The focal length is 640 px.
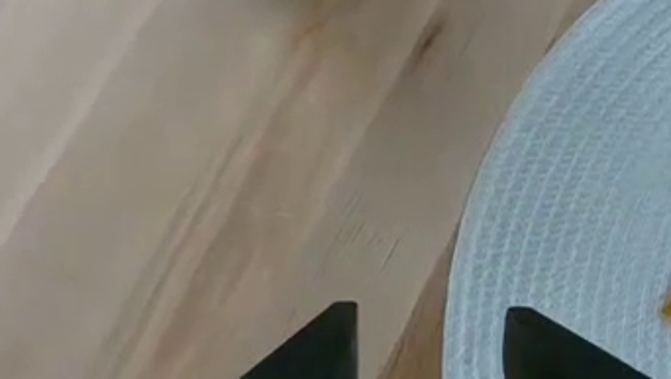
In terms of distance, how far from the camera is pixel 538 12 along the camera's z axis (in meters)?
0.237

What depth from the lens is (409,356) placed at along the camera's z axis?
21.0cm

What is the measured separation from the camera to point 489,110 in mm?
229

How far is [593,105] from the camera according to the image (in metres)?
0.226

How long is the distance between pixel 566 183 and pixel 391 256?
0.220 feet

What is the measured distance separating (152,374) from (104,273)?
38 mm

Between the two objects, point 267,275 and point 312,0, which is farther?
point 312,0

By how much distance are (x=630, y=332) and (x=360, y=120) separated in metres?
0.120

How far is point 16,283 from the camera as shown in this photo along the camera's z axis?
0.735ft

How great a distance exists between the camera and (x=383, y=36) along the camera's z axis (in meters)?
0.238

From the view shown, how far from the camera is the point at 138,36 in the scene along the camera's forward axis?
0.799ft

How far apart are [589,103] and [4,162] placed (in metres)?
0.211

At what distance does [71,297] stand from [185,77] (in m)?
0.087

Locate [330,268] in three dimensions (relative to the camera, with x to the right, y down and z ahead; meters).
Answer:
(-0.001, 0.027, 0.219)

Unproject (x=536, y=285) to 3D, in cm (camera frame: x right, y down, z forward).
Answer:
(6.9, 3.3, 21.2)

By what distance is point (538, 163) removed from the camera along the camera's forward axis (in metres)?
0.222

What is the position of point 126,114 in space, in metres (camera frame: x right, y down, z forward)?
(-0.074, -0.026, 0.237)

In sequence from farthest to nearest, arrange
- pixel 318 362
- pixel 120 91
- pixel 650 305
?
pixel 120 91 → pixel 650 305 → pixel 318 362

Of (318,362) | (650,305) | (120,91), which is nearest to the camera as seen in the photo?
(318,362)

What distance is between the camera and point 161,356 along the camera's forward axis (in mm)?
215

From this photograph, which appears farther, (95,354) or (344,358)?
(95,354)

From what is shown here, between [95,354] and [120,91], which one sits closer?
[95,354]

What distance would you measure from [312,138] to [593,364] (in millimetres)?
163
